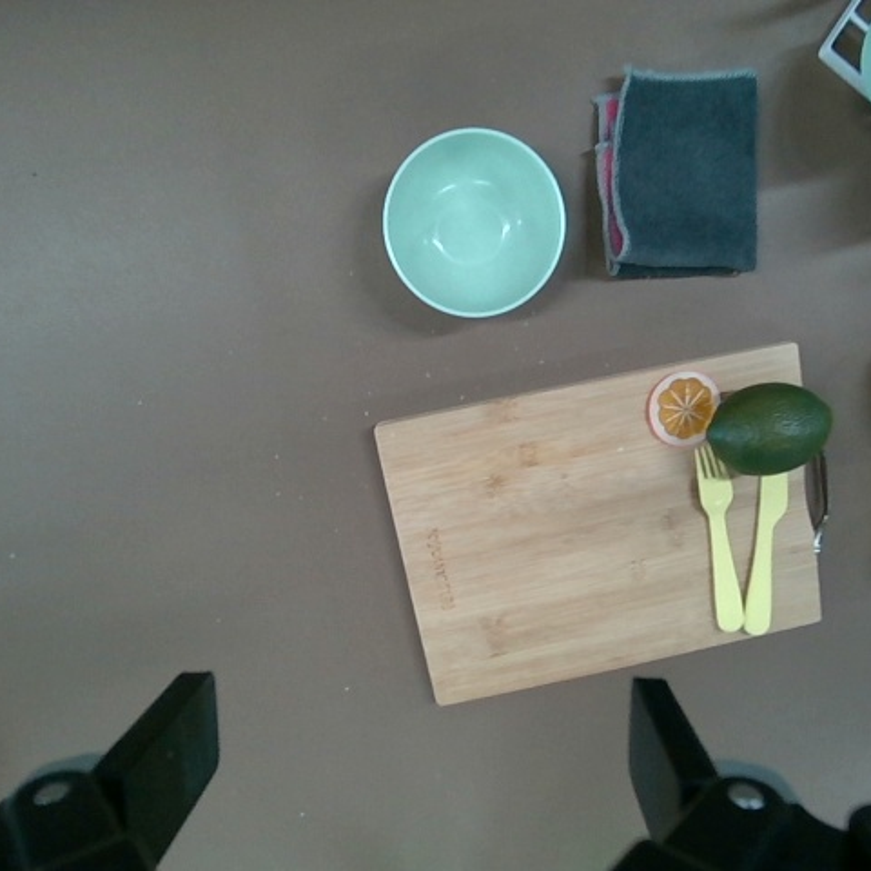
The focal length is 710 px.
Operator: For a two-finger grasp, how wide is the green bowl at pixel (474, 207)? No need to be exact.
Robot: Around 12 centimeters across.
